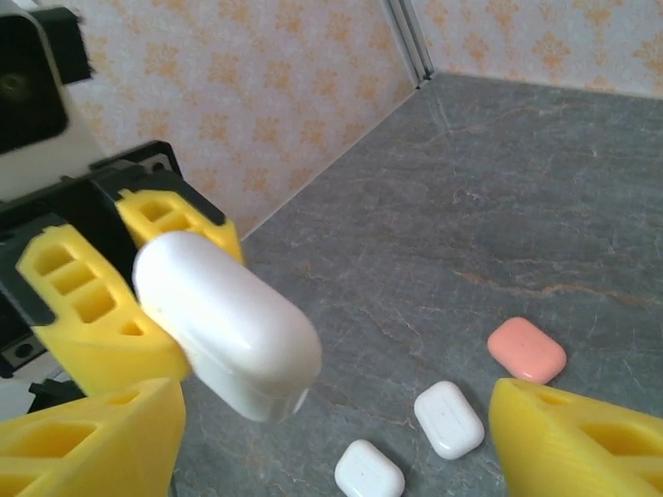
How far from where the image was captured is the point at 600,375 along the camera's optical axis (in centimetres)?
31.6

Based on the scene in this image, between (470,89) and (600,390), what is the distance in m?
0.520

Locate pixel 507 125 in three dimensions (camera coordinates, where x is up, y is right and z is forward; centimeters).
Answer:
(16.8, 24.1, 56.7)

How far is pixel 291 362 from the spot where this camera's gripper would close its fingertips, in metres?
0.014

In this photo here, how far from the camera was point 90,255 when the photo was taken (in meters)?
0.125

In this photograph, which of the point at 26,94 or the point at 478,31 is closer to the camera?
the point at 26,94

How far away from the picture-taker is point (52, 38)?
130mm

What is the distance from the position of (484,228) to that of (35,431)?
0.459 metres

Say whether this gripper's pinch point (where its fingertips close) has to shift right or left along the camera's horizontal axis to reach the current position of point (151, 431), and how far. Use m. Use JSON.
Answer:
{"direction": "left", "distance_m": 0.036}

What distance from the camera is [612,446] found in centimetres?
7.1

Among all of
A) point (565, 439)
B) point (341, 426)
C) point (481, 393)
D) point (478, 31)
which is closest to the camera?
point (565, 439)

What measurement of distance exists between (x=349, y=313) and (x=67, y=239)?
1.239 feet

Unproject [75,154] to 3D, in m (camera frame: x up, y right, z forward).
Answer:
(0.036, -0.105, 0.162)

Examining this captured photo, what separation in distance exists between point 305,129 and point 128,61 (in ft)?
1.016

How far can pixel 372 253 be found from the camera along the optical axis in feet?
1.739

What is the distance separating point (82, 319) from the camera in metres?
0.111

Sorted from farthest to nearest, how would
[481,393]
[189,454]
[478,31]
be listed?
[478,31] > [189,454] > [481,393]

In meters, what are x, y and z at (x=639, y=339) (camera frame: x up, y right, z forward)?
(-0.075, 0.242, 0.319)

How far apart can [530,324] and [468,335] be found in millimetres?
61

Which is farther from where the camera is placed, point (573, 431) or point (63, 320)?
point (63, 320)

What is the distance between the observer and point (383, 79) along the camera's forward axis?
808 millimetres

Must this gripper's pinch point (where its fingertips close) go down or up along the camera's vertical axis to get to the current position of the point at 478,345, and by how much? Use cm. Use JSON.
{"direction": "down", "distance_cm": 5.9}

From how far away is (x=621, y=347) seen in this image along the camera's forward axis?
0.321 meters

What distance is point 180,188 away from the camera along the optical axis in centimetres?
15.2

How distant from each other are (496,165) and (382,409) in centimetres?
33.9

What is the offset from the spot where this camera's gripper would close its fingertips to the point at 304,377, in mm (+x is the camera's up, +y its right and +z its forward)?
(2, -8, 8)

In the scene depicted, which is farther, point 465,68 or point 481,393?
point 465,68
